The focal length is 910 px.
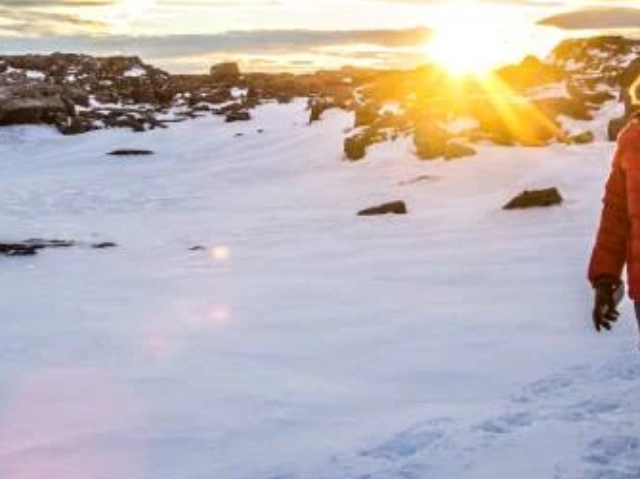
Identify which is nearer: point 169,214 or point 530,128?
point 169,214

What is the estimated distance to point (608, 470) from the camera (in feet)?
16.1

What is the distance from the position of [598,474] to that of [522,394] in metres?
1.71

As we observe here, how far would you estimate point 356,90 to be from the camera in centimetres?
4734

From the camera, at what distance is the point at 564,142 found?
2376 cm

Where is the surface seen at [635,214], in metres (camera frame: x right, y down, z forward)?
(1.36, -0.11, 3.94)

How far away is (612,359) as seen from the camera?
729 centimetres

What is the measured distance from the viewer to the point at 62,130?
110ft

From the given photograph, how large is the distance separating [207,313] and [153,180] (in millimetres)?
16409

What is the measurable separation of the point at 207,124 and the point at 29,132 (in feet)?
21.5

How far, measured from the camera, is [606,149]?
71.4 feet

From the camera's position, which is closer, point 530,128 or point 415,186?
point 415,186

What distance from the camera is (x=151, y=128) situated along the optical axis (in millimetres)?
35012

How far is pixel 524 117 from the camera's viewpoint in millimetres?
25141

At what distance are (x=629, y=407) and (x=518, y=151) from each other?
655 inches

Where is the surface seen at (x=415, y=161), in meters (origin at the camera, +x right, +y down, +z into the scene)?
(2.38, -1.94, 22.84)

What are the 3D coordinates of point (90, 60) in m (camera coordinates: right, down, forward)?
(-18.21, -14.24, 73.76)

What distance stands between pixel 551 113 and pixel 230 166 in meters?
9.56

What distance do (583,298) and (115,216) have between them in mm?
12458

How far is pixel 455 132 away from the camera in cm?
2452
